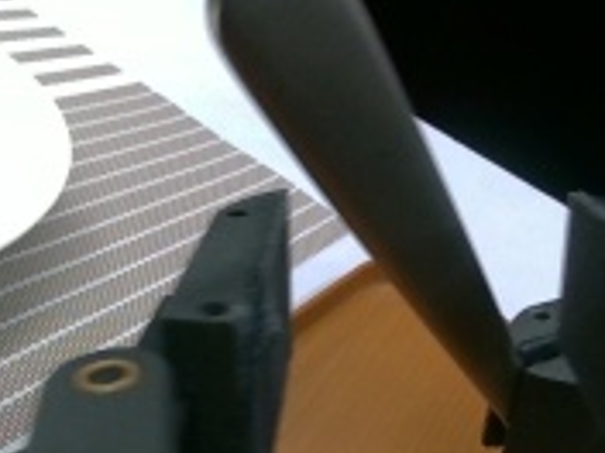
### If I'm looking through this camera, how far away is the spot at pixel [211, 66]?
48.7 cm.

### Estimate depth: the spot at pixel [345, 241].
36.8 cm.

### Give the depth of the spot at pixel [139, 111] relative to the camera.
40.2 cm.

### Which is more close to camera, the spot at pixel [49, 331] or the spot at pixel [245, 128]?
The spot at pixel [49, 331].

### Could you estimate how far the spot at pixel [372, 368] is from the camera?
28.7 cm.

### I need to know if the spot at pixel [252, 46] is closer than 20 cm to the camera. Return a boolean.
True

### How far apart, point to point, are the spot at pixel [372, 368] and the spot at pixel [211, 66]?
26.8 cm.

